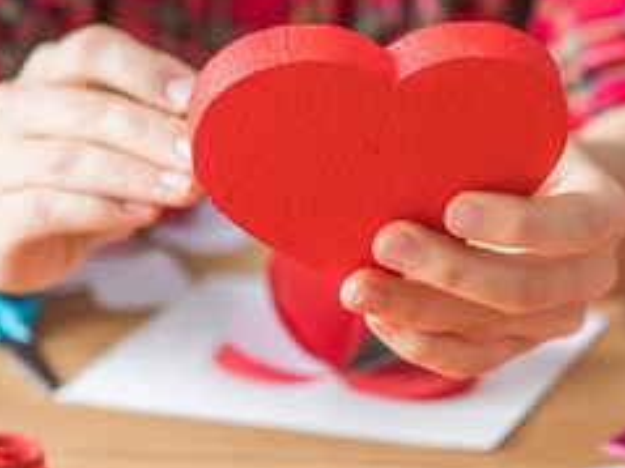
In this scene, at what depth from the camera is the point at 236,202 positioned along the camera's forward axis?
0.74 meters

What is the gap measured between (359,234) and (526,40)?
98 millimetres

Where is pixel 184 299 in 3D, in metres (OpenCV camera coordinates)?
(-0.07, 0.03, 1.09)

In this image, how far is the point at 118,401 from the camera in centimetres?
95

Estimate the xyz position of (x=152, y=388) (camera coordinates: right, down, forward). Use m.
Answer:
(-0.08, 0.07, 0.96)

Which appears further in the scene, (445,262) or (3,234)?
(3,234)

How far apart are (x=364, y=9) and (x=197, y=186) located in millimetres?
510

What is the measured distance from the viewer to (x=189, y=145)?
78 cm

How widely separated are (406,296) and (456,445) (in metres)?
0.13

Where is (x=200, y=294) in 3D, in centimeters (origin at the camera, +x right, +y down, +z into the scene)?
(-6, 3, 110)

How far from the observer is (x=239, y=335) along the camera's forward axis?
40.3 inches

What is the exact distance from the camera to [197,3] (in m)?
1.32

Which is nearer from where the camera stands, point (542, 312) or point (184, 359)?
point (542, 312)

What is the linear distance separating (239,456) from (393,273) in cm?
15

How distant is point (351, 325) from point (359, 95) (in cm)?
28

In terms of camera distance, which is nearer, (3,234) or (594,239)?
(594,239)

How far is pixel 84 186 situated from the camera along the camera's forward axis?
0.87 metres

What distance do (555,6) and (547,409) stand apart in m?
0.33

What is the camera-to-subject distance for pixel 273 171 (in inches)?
28.6

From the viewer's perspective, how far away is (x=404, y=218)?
0.75 meters

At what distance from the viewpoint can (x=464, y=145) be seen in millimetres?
723

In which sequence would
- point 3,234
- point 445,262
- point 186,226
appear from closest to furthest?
1. point 445,262
2. point 3,234
3. point 186,226

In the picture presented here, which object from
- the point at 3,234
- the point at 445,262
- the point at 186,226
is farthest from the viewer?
the point at 186,226
